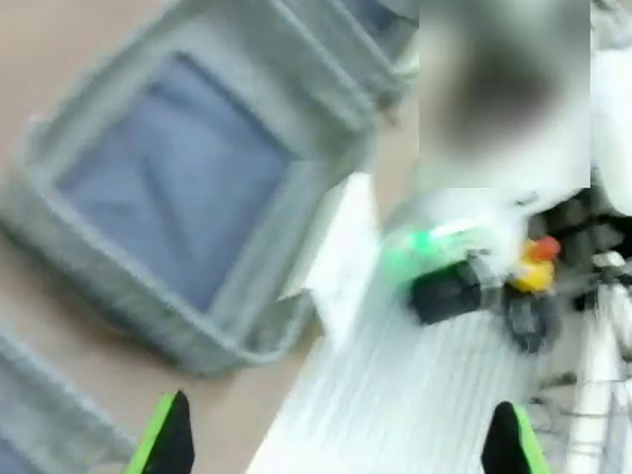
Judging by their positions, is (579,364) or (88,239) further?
(579,364)

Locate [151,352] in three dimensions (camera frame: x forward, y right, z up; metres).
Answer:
(0.387, -0.124, -0.086)

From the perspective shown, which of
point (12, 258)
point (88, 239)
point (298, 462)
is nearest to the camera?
point (88, 239)

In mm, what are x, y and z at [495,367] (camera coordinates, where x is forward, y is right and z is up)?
(878, 311, -221)

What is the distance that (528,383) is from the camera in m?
0.92

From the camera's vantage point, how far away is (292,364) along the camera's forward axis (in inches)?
18.25

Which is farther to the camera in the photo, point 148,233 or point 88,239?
point 148,233

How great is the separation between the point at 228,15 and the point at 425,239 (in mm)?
503

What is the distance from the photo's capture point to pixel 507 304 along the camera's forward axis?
93.8cm

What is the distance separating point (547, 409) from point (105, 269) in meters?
0.86

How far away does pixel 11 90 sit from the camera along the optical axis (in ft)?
1.27

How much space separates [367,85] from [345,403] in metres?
0.38

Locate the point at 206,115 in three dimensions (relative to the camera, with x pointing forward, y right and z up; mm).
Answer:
(491, -102, 115)

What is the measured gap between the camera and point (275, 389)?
0.45 meters

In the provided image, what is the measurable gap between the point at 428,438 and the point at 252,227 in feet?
1.47

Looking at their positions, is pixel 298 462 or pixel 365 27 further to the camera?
pixel 365 27

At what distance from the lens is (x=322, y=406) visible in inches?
24.99

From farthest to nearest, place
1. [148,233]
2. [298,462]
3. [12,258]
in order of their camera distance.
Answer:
[298,462] > [148,233] > [12,258]

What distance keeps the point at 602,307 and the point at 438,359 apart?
1.333 feet

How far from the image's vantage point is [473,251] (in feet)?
2.72

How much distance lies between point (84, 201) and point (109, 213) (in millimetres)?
22

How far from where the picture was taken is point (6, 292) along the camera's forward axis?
340mm

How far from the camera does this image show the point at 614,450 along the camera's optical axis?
31.01 inches
